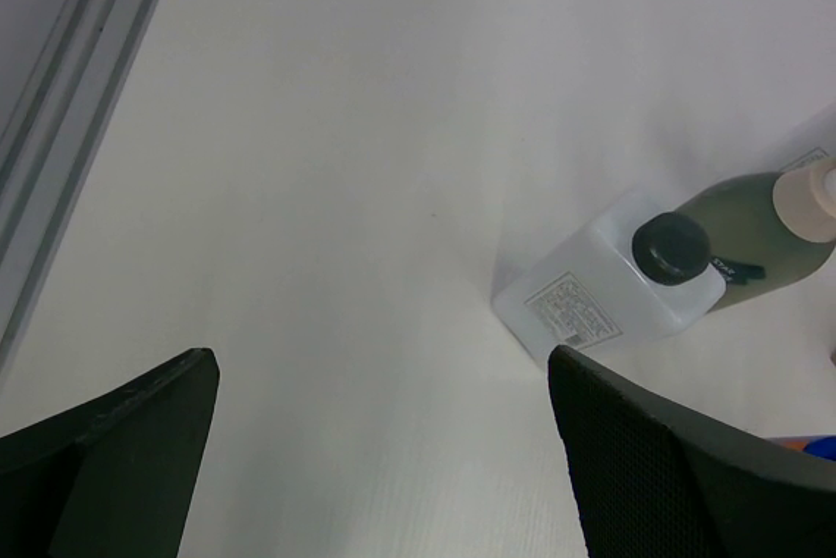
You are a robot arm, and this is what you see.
(1) Align with the grey-green bottle at pixel (769, 223): left or right?
Solution: The grey-green bottle at pixel (769, 223) lies to the gripper's right.
(2) Align with the small printed label at pixel (566, 309): left or right?
Solution: The small printed label at pixel (566, 309) lies to the gripper's right.
(3) Align with the white bottle at pixel (632, 279): left or right?
Solution: The white bottle at pixel (632, 279) lies to the gripper's right.
(4) how much further does the gripper need to advance to be level with the grey-green bottle at pixel (769, 223)
Measure in m.
Solution: Ignoring sideways offset, the grey-green bottle at pixel (769, 223) is ahead of the fingertips along the approach axis by 0.169 meters.
(5) What forward advance puts the fingertips level with the white bottle at pixel (632, 279), in m?
Solution: Measured along the approach axis, the fingertips are short of the white bottle at pixel (632, 279) by 0.110 meters.
